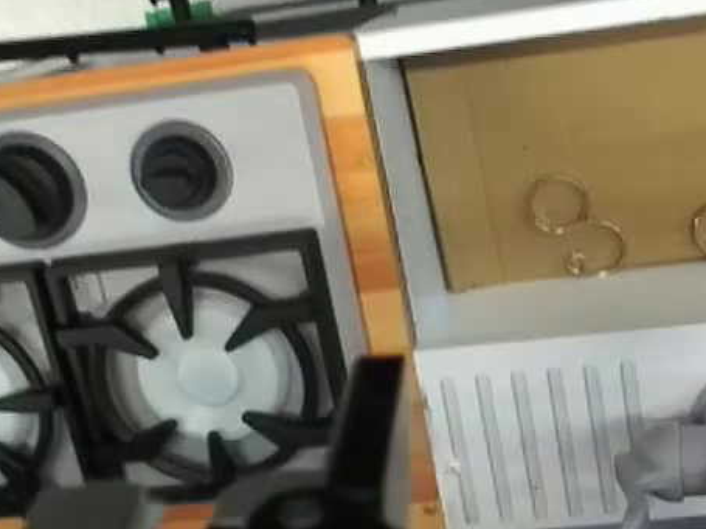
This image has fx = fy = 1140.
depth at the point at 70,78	59 cm
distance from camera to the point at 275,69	56 cm
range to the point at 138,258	57 cm
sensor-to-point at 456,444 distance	58 cm
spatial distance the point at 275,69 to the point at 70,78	11 cm
